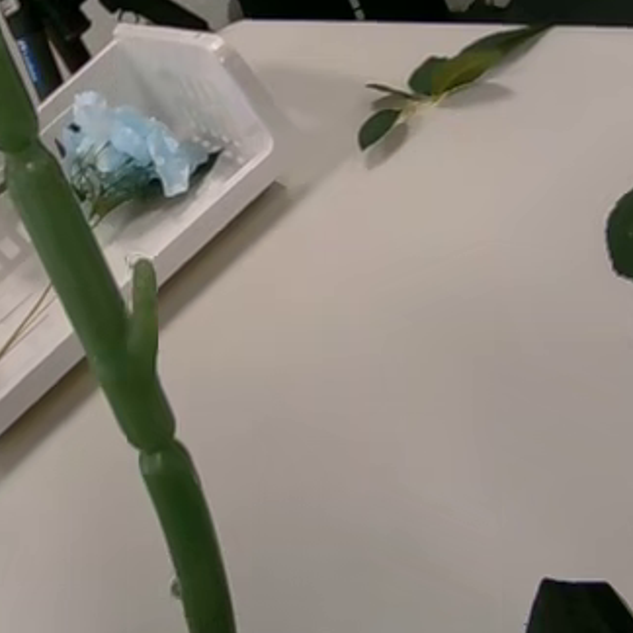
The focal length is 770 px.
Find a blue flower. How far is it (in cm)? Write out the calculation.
Position in the image: (133, 157)
Opposite edges: (105, 215), (151, 118)
Apparent span = √((151 - 105)² + (215 - 118)²) = 107 px
Actual span ≈ 9.6 cm
Distance = focal length · actual span / apparent span = 770 · 9.6 / 107 = 69.1 cm
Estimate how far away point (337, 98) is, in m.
0.64
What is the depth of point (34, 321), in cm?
65.3
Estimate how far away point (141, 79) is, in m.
0.75
